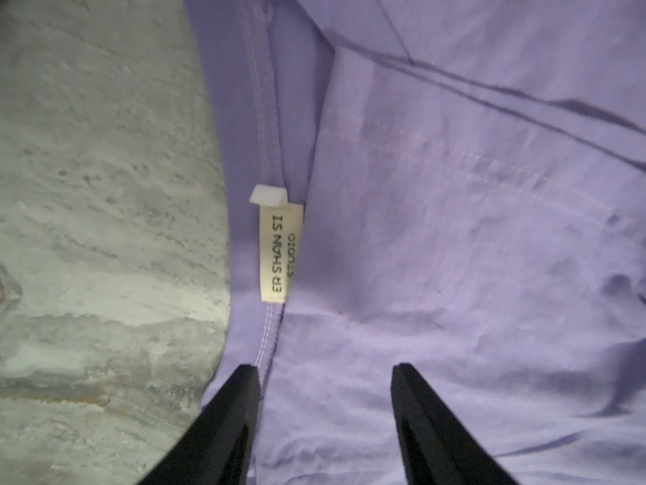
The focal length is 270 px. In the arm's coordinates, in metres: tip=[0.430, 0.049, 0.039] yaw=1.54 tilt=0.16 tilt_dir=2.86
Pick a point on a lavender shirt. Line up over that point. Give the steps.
Lavender shirt: at (491, 144)
Where the gripper would land: (324, 333)
Gap right in the image ≈ 0.054 m
Gap up in the image ≈ 0.074 m
Image right, in the arm's axes = (cos(yaw), sin(yaw)) = (cos(1.54), sin(1.54)) = (0.031, 1.000)
Image up, in the arm's axes = (-sin(yaw), cos(yaw)) = (-1.000, 0.031)
Move = gap right × image right + gap up × image up = 0.054 × (0.031, 1.000) + 0.074 × (-1.000, 0.031) = (-0.072, 0.056) m
New position = tip + move = (0.430, 0.049) + (-0.072, 0.056) = (0.358, 0.105) m
Length of the move = √((-0.072)² + 0.056²) = 0.091 m
Lined up before moving (within 0.02 m)? 0.091 ≥ 0.02, so no
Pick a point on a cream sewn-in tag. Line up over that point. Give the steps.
Cream sewn-in tag: at (279, 219)
Where the gripper would land: (324, 333)
Gap right in the image ≈ -0.017 m
Gap up in the image ≈ 0.049 m
Image right, in the arm's axes = (cos(yaw), sin(yaw)) = (cos(1.54), sin(1.54)) = (0.031, 1.000)
Image up, in the arm's axes = (-sin(yaw), cos(yaw)) = (-1.000, 0.031)
Move = gap right × image right + gap up × image up = -0.017 × (0.031, 1.000) + 0.049 × (-1.000, 0.031) = (-0.050, -0.015) m
New position = tip + move = (0.430, 0.049) + (-0.050, -0.015) = (0.380, 0.034) m
Length of the move = √((-0.050)² + (-0.015)²) = 0.052 m
Lined up before moving (within 0.02 m)? 0.052 ≥ 0.02, so no
